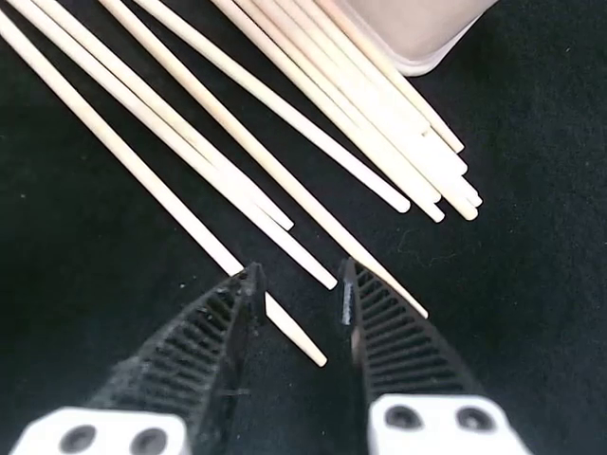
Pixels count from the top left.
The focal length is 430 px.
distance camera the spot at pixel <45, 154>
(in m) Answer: roughly 0.151 meters
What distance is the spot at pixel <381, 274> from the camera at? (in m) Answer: roughly 0.170 meters
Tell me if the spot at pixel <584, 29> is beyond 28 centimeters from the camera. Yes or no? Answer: no
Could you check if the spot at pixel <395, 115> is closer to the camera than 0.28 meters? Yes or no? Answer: yes
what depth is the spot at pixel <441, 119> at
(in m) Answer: roughly 0.182 meters
